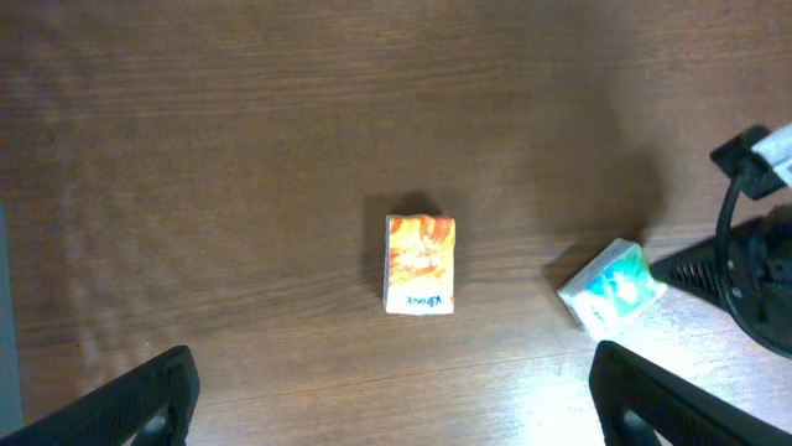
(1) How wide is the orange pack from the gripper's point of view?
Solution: 5.1 centimetres.
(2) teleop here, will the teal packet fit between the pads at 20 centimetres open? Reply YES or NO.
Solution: YES.
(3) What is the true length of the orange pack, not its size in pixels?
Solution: 7.5 centimetres.
